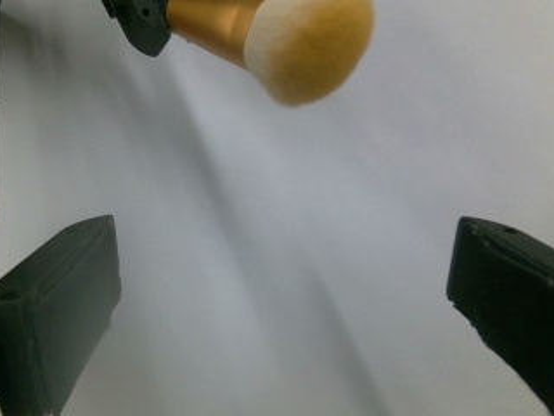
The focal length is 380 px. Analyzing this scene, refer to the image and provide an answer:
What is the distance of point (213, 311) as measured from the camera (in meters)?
0.18

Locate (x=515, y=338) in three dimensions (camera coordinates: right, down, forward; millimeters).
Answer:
(47, 26, 79)

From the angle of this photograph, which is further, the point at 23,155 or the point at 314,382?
the point at 23,155

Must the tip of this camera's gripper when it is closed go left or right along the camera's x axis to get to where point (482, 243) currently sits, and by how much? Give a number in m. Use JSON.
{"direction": "right", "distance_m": 0.045}

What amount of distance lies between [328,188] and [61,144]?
0.17m

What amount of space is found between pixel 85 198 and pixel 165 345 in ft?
0.33

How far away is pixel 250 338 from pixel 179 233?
0.07 m

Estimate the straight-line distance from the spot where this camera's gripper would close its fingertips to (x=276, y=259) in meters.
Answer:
0.08

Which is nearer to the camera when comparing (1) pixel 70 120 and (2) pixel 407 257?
(2) pixel 407 257

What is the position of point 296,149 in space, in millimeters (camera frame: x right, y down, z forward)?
(11, -34, 223)

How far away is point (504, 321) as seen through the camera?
0.265 feet

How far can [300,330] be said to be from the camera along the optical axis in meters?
0.18

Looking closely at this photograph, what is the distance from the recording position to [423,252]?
0.626 ft

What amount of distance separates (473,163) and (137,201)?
18.8 centimetres

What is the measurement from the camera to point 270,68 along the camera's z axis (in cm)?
11.0

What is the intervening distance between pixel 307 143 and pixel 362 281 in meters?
0.09

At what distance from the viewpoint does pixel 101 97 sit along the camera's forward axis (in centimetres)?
25.1

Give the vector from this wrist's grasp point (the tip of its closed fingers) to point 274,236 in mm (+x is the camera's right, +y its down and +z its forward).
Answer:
(-2, 9, 86)

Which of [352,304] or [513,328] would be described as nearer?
[513,328]

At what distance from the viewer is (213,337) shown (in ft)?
0.58

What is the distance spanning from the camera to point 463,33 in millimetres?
258

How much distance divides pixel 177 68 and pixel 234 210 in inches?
4.81

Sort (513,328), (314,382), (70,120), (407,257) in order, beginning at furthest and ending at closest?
1. (70,120)
2. (407,257)
3. (314,382)
4. (513,328)

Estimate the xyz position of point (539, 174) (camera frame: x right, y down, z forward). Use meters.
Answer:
(0.137, -0.018, 0.208)

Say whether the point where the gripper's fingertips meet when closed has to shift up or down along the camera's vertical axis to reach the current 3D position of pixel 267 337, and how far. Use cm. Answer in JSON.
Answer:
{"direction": "down", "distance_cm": 5.4}

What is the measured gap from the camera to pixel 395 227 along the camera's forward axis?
198 mm

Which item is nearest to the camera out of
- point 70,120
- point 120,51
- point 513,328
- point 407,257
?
point 513,328
